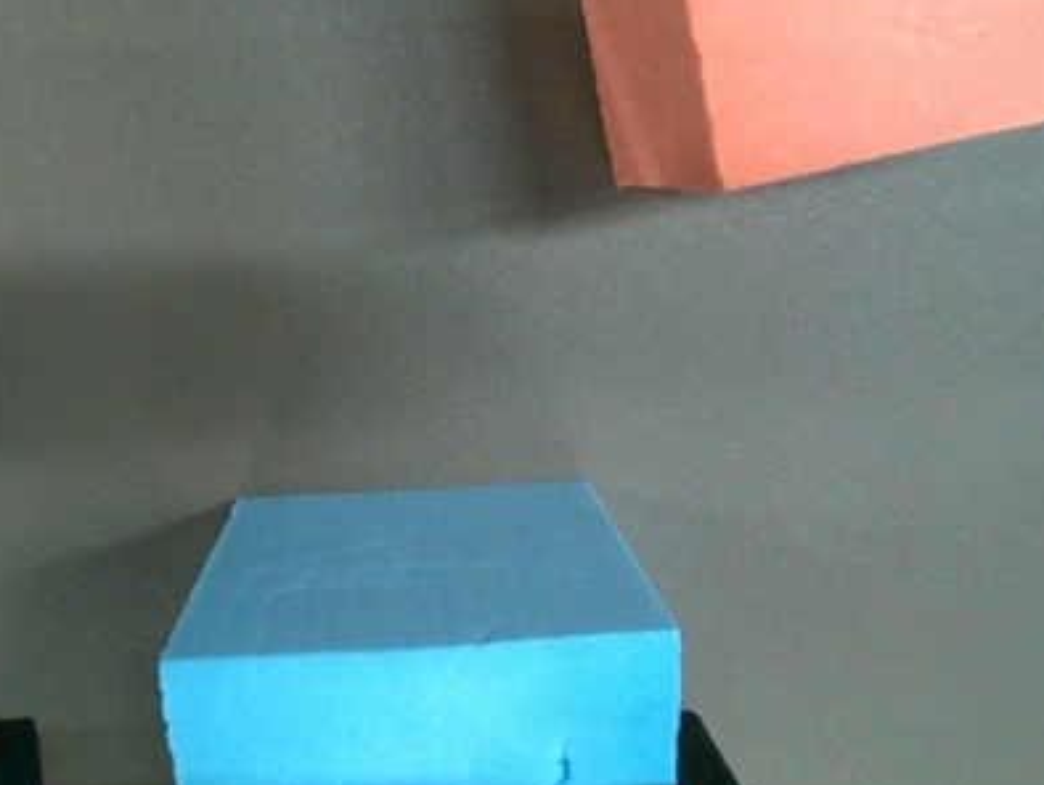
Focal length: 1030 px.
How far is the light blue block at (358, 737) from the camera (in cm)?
12.5
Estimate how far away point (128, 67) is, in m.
0.165
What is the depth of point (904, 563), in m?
0.180
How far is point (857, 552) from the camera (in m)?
0.180
